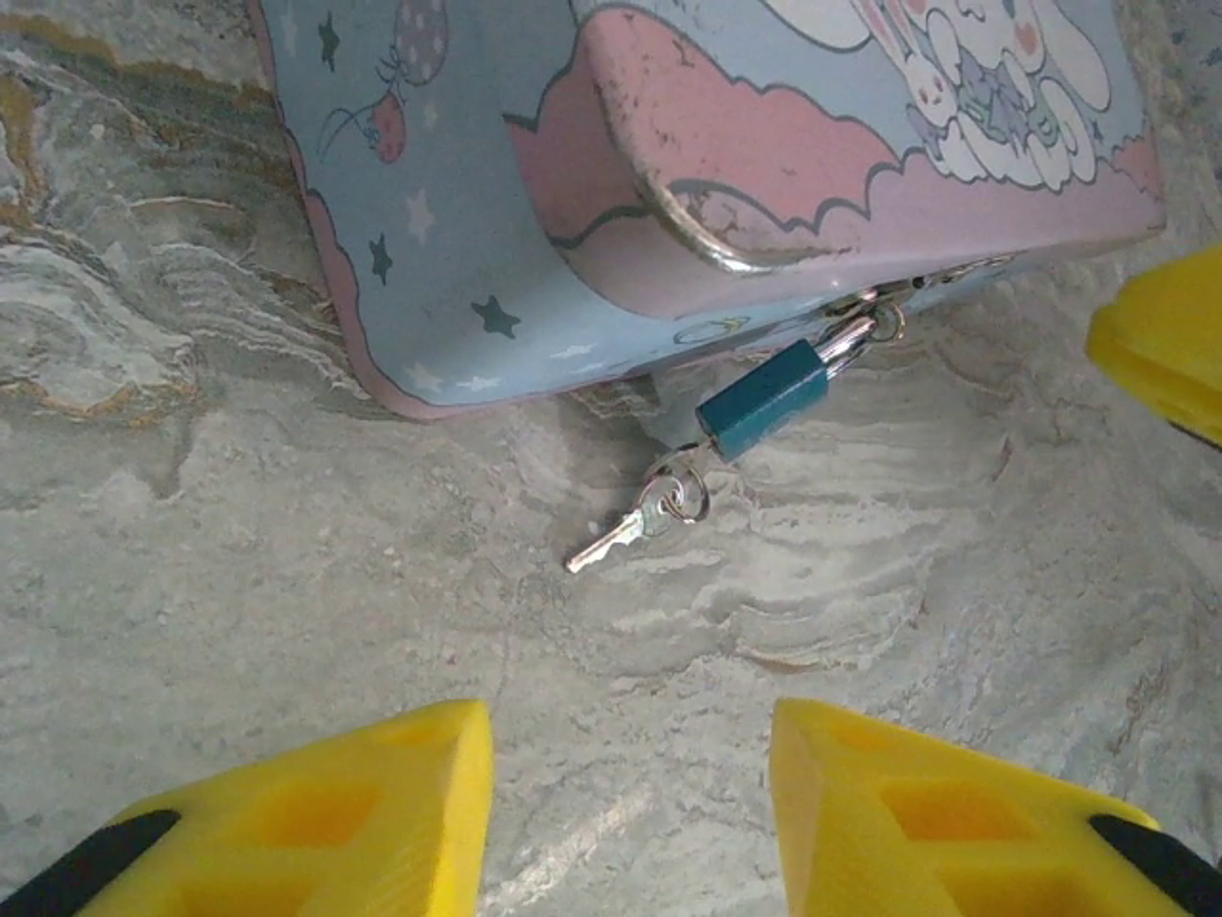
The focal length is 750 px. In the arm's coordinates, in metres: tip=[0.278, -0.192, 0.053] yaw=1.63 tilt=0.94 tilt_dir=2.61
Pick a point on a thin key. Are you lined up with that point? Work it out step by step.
Thin key: at (646, 520)
Where the gripper would land if it went straight down: (480, 726)
Gap right in the picture ≈ 0.031 m
Gap up in the picture ≈ 0.037 m
Picture right, in the arm's axes = (cos(yaw), sin(yaw)) = (cos(1.63), sin(1.63)) = (-0.059, 0.998)
Picture up, in the arm's axes = (-sin(yaw), cos(yaw)) = (-0.998, -0.059)
Move = gap right · picture right + gap up · picture up = 0.031 · (-0.059, 0.998) + 0.037 · (-0.998, -0.059) = (-0.039, 0.029) m
Target = tip + move = (0.278, -0.192) + (-0.039, 0.029) = (0.239, -0.163) m
Distance to move = √((-0.039)² + 0.029²) = 0.049 m
Lined up (within 0.02 m)? 0.049 ≥ 0.02, so no
